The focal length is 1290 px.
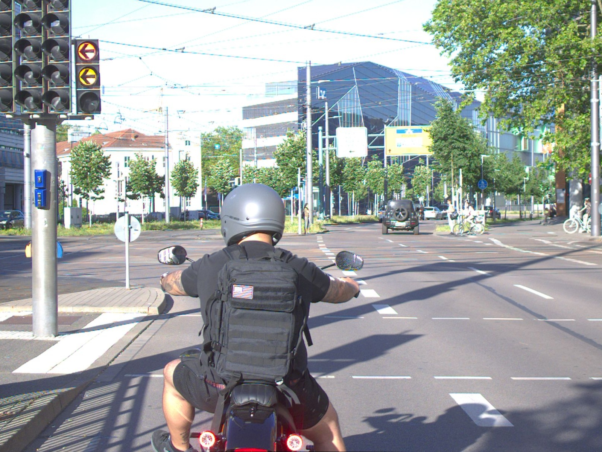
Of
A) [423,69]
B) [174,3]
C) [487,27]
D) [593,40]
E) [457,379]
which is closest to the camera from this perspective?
[457,379]

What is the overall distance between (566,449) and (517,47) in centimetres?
6136

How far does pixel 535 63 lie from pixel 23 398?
56091 millimetres

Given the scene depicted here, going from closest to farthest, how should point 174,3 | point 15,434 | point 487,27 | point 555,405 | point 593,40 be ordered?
point 15,434, point 555,405, point 174,3, point 593,40, point 487,27

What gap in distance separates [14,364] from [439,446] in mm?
5046

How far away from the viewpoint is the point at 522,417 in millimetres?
9250

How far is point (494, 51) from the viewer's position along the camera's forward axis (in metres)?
65.1

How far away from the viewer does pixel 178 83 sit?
45.8 meters

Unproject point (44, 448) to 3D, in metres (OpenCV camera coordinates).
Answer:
(-1.61, 1.38, 8.06)

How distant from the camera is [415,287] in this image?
74.2 ft

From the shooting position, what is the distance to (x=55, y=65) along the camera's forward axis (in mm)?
13838

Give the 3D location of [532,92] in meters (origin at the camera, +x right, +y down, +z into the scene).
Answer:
(12.73, -7.27, 70.79)

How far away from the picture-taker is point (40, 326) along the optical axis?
15.4 metres

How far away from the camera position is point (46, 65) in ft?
44.9

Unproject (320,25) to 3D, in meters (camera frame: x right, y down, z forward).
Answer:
(0.44, -4.58, 29.75)

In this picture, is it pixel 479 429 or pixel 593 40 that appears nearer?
pixel 479 429

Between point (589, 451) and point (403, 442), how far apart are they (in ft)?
3.86

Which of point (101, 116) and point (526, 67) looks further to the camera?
point (526, 67)

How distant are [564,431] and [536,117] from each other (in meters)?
62.7

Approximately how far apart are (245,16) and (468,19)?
38.8m

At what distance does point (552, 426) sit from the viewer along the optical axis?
8949 mm

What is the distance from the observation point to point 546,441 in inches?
334

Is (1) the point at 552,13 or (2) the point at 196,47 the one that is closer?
(2) the point at 196,47
